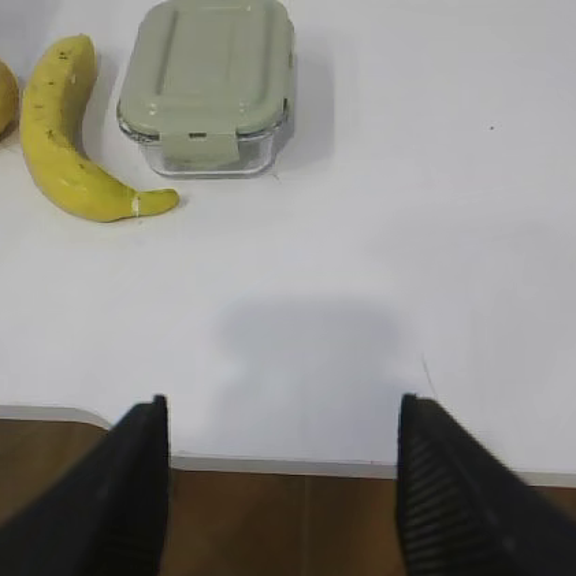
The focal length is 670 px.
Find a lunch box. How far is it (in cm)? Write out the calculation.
Location: (210, 85)
Edge pixels: (121, 88), (294, 88)
Size in pixels = 294 - 121 = 173 px
Physical size ≈ 10.7 cm
Distance = focal length × physical size / size in pixels = 670 × 10.7 / 173 = 41.4 cm
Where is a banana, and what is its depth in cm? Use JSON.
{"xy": [71, 136], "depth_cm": 45.0}
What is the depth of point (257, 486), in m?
1.214
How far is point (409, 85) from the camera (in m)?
0.501
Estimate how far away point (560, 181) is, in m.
0.437
